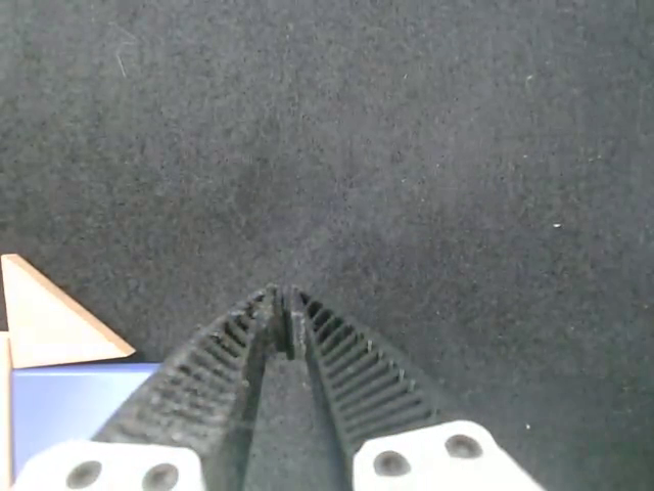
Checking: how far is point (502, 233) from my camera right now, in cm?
14.5 cm
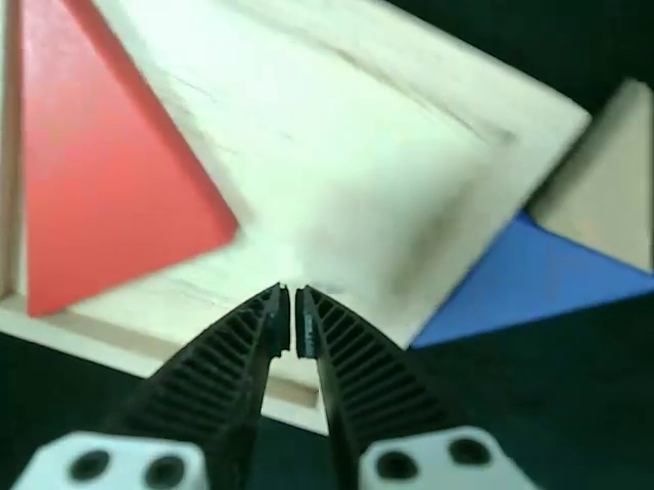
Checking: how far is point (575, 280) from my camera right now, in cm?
11.8 cm
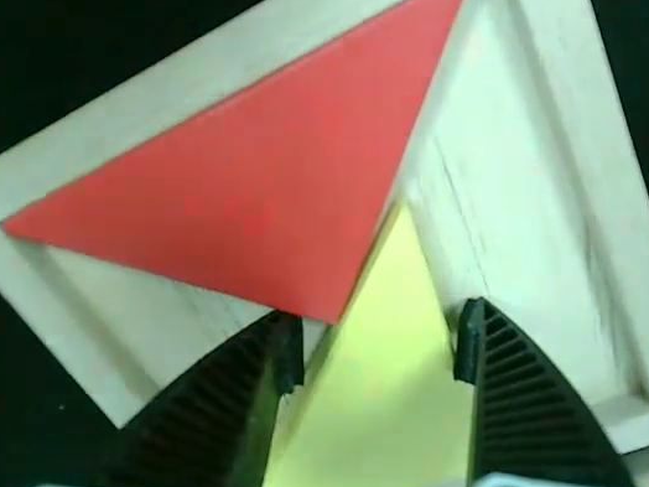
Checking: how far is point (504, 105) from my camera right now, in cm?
10.6 cm
